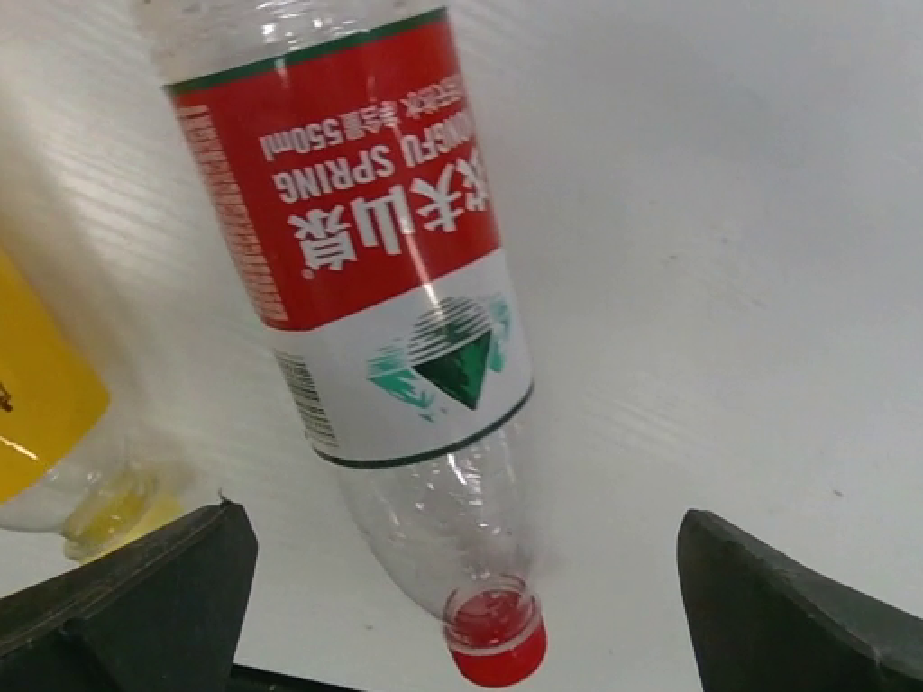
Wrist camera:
Depth-wise, along the approach, the smooth red label at column 330, row 130 lies in front of the fingers by fifty-seven millimetres.
Measured sideways from the fingers, the position of the smooth red label at column 330, row 130 is twenty-six millimetres to the left.
